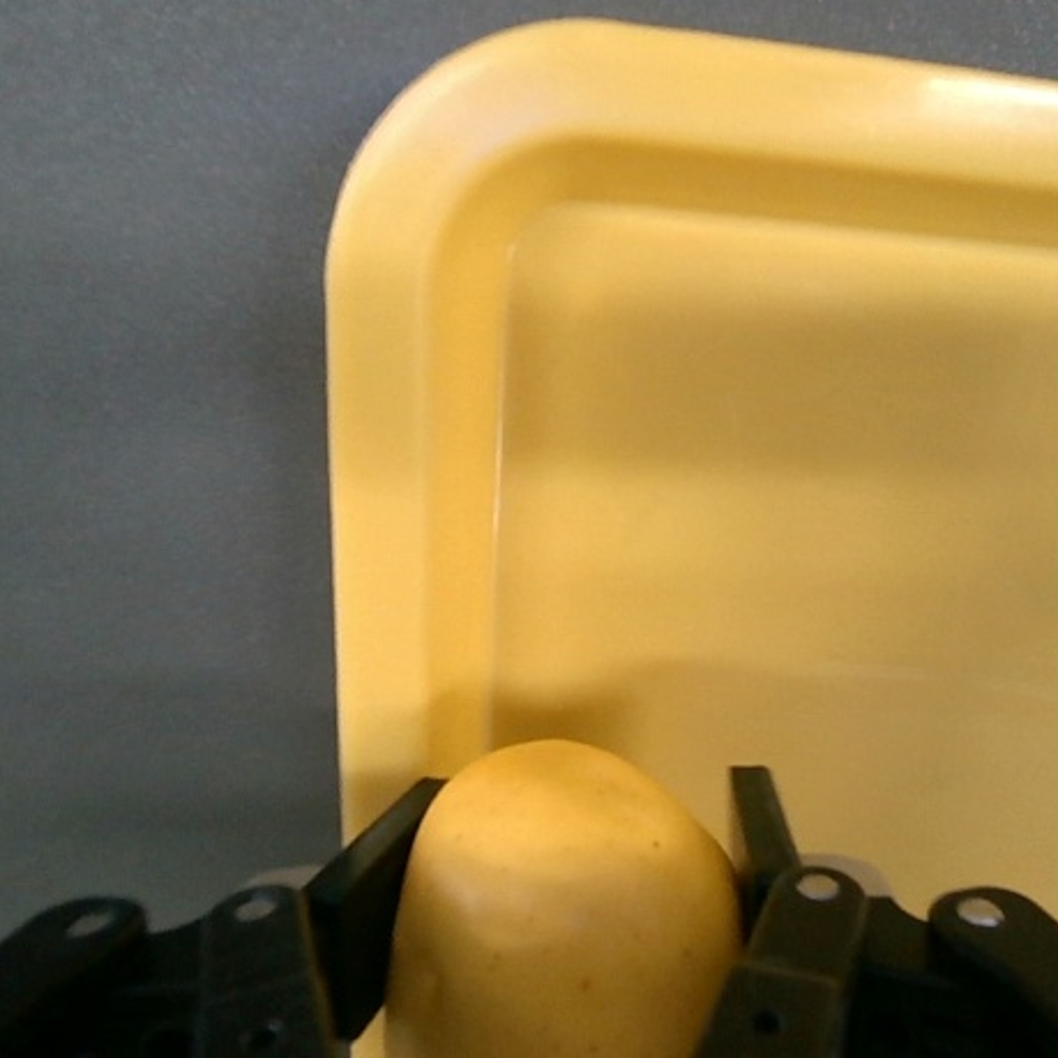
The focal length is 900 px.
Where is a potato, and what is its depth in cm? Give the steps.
Location: (572, 925)
Opposite edges: (402, 898), (736, 898)
Apparent size = 736 - 402 = 334 px
Physical size ~ 4.7 cm
Distance = focal length * physical size / apparent size = 900 * 4.7 / 334 = 12.7 cm
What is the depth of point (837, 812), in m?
0.201
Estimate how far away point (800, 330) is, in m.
0.162
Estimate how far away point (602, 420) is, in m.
0.163
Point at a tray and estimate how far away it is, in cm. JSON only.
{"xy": [879, 429], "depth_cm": 17.1}
